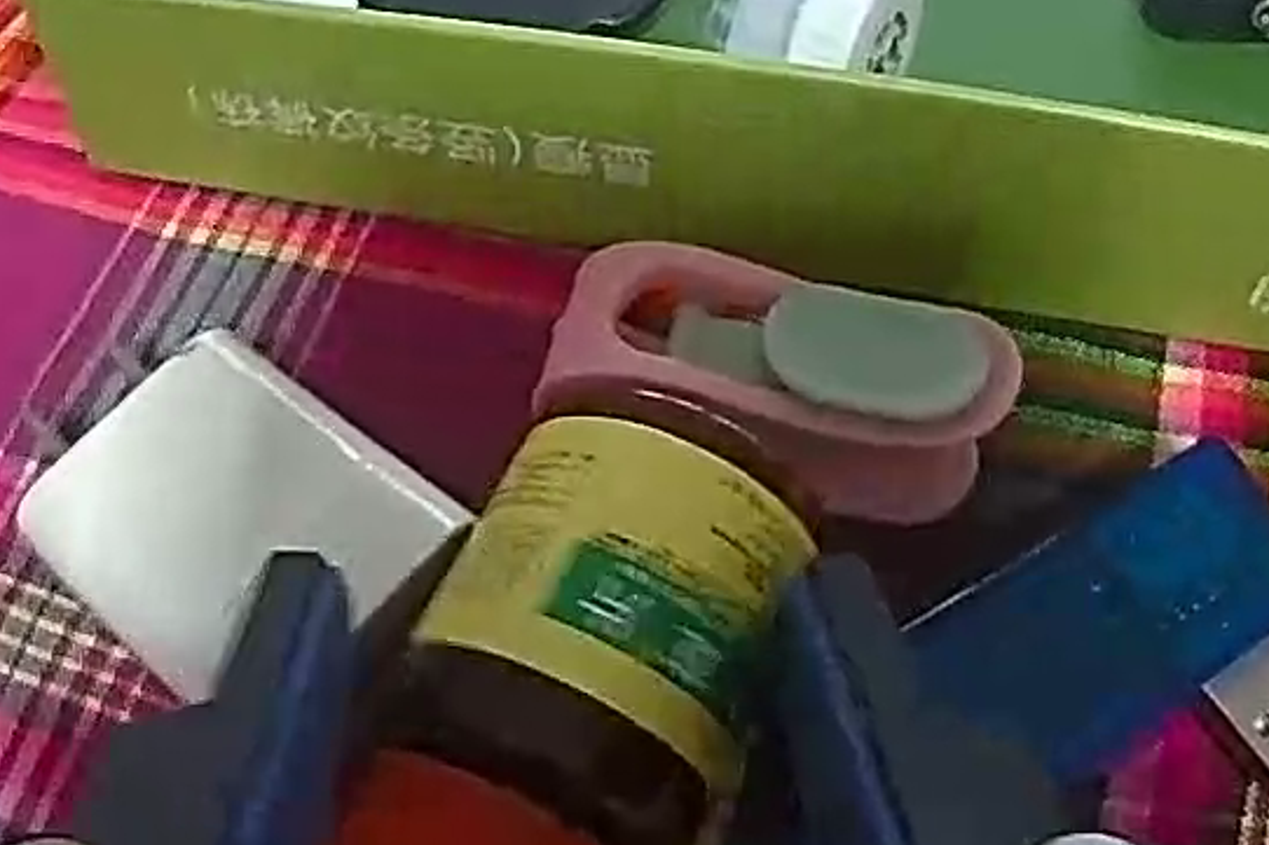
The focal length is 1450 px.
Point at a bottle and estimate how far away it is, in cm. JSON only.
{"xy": [579, 689], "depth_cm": 11.1}
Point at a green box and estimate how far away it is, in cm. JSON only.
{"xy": [214, 55], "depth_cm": 16.5}
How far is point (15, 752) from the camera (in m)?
0.140
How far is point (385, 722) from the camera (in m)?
0.114
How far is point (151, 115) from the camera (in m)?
0.179
